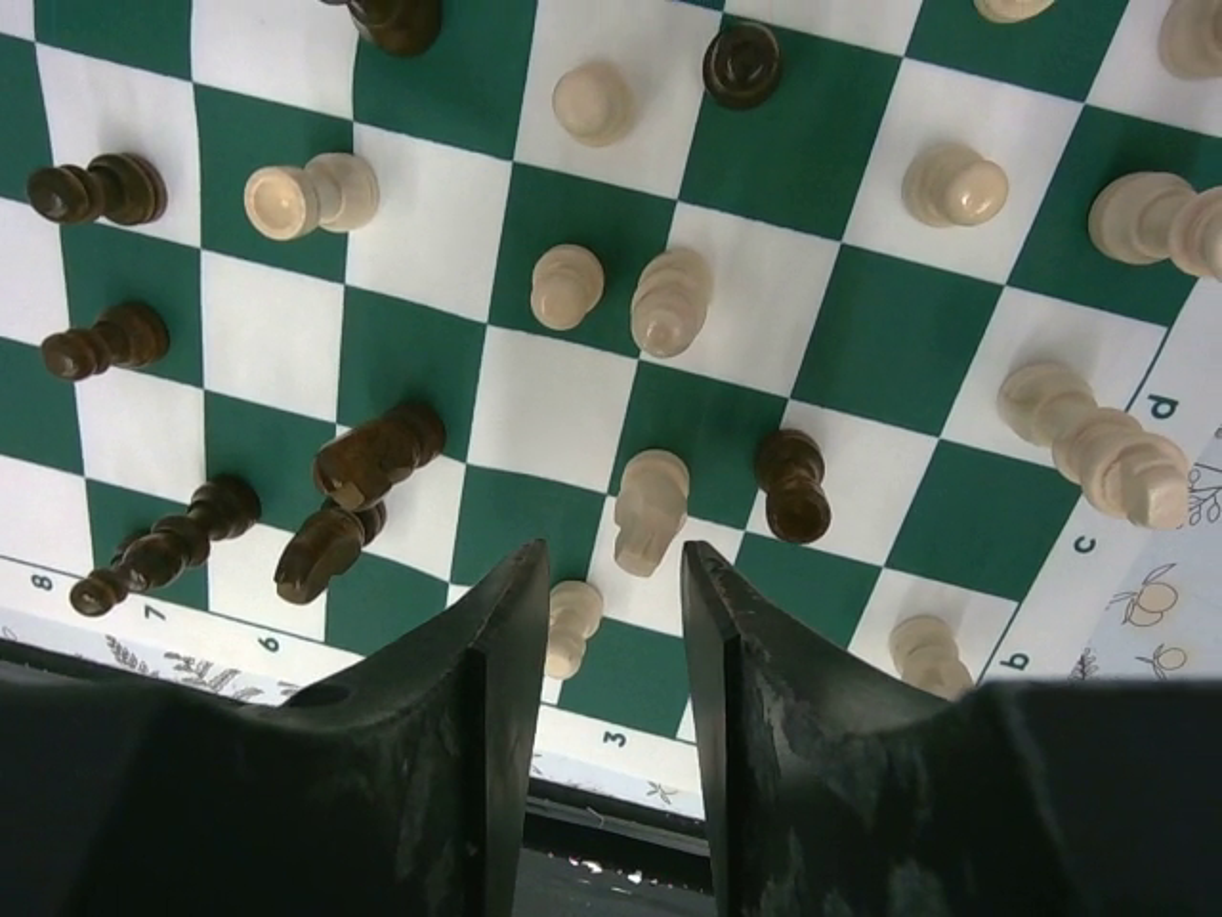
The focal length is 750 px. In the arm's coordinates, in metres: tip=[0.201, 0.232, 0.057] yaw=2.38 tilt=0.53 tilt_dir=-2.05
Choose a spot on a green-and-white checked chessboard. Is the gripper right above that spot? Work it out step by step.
Green-and-white checked chessboard: pixel (867, 329)
Where the gripper would land: (618, 540)
Error right in the image ~ 0.053 m
Error up in the image ~ 0.039 m
Image right, in the arm's axes = (cos(yaw), sin(yaw)) = (cos(2.38), sin(2.38)) = (-0.724, 0.690)
Image up, in the arm's axes = (-sin(yaw), cos(yaw)) = (-0.690, -0.724)
Move = error right * image right + error up * image up = 0.053 * (-0.724, 0.690) + 0.039 * (-0.690, -0.724) = (-0.065, 0.008) m
Target = tip + move = (0.201, 0.232) + (-0.065, 0.008) = (0.136, 0.240) m
Distance to move = sqrt((-0.065)**2 + 0.008**2) = 0.065 m
Lined up (within 0.02 m)? 0.065 >= 0.02, so no
